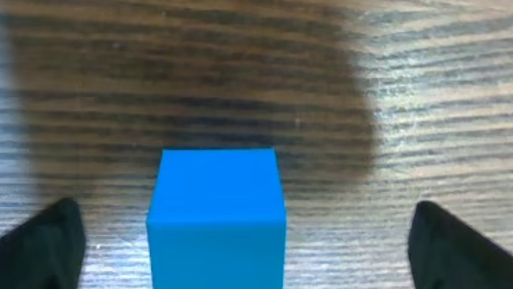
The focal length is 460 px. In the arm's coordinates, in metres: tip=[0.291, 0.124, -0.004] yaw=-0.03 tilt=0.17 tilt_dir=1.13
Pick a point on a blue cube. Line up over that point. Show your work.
Blue cube: pixel (218, 231)
Going straight down, the gripper lands at: (250, 225)
Gap right in the image: about -0.007 m
Gap up in the image: about 0.009 m
Image right, in the arm's axes = (cos(yaw), sin(yaw)) = (cos(-0.03), sin(-0.03)) = (1.000, -0.030)
Image up, in the arm's axes = (-sin(yaw), cos(yaw)) = (0.030, 1.000)
Move = gap right * image right + gap up * image up = -0.007 * (1.000, -0.030) + 0.009 * (0.030, 1.000) = (-0.007, 0.009) m
New position = tip + move = (0.291, 0.124) + (-0.007, 0.009) = (0.284, 0.133) m
Length of the move = sqrt((-0.007)^2 + 0.009^2) = 0.011 m
Already lined up (within 0.02 m)? 0.011 < 0.02, so yes
